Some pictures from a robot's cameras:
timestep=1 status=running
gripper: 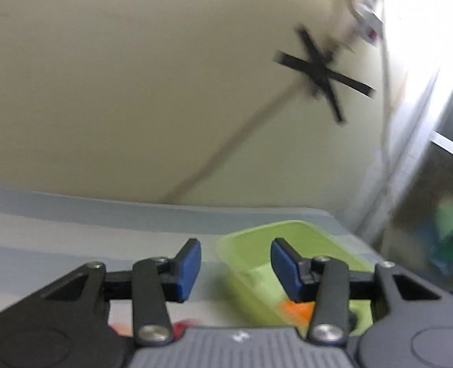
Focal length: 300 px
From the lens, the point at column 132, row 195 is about 404 mm away.
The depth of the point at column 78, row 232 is 298 mm.
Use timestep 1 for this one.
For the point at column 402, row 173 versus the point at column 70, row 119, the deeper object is the point at column 402, row 173.
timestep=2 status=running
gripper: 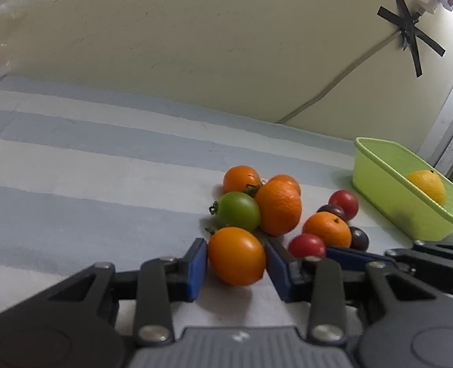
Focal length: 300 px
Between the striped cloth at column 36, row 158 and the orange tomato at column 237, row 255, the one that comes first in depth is the orange tomato.
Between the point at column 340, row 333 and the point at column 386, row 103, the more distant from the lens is the point at column 386, row 103.
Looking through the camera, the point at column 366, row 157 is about 304 mm away.
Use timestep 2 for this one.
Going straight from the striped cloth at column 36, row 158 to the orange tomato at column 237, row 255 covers 169 mm.
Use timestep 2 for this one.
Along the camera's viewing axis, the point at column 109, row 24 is 311 mm out.
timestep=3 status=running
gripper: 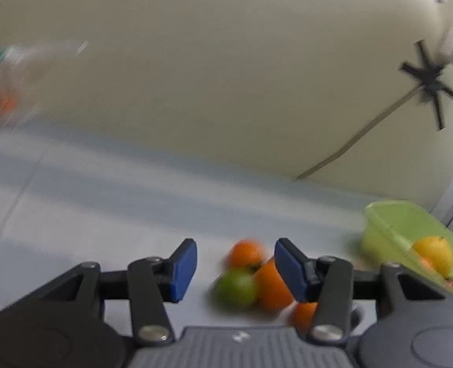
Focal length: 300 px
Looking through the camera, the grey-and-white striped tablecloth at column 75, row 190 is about 256 mm away.
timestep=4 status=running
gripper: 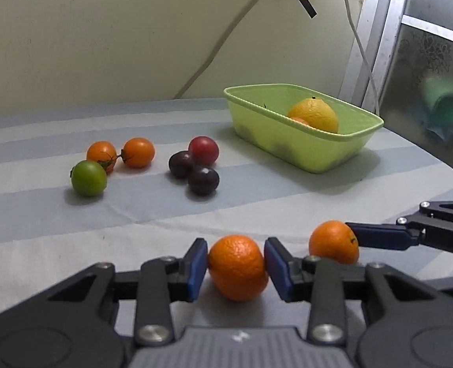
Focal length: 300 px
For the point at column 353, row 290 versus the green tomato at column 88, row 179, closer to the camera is the point at column 353, row 290.
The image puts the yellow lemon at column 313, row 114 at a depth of 320 mm.
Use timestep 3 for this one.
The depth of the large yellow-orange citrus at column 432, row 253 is 278 mm.
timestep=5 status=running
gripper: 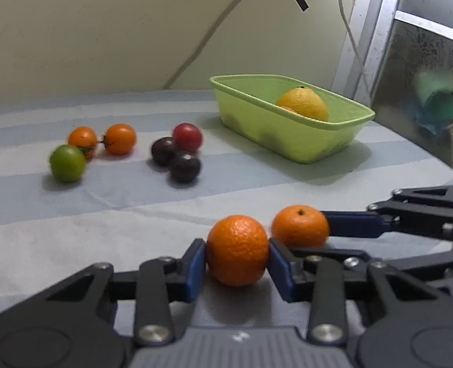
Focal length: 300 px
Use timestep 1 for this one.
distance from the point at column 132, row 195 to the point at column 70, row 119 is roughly 140 mm
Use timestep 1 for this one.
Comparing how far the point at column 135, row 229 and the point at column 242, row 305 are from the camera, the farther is the point at column 135, row 229.
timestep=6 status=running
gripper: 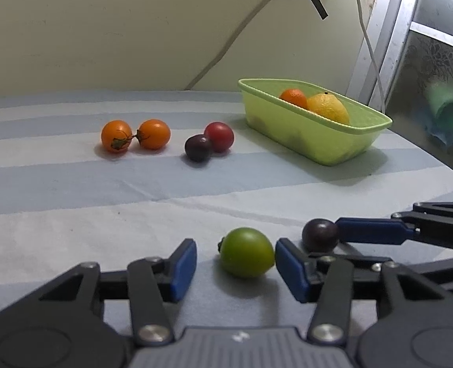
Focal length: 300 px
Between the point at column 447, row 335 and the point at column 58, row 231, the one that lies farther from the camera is the point at column 58, row 231.
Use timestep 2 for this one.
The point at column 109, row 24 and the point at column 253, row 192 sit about 284 mm from each other.
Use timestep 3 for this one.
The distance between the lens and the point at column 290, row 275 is 116 mm.
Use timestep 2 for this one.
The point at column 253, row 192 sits 211 mm from the camera.
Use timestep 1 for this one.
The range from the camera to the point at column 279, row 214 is 517 mm.
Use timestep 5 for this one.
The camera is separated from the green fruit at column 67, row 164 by 197 mm.
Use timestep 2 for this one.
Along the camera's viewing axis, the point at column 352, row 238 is 208 mm out.
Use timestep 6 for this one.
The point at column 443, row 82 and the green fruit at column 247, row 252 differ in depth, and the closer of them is the green fruit at column 247, row 252.
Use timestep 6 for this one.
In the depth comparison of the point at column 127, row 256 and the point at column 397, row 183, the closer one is the point at column 127, row 256.
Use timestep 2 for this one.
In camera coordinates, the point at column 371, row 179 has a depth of 305 mm.
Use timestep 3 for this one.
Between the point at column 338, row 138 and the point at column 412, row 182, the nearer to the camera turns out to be the point at column 338, row 138.
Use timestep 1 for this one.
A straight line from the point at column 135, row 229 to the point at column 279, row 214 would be 268 mm long.
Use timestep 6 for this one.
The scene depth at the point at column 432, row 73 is 511 mm.
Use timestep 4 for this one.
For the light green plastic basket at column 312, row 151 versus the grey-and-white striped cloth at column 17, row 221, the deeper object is the light green plastic basket.
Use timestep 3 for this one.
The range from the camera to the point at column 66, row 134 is 344 mm.
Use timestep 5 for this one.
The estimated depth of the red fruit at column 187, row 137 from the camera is 263 mm.
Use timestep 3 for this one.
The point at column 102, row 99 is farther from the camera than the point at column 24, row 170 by 118 mm.
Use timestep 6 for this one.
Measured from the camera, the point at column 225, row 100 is 461 mm away.
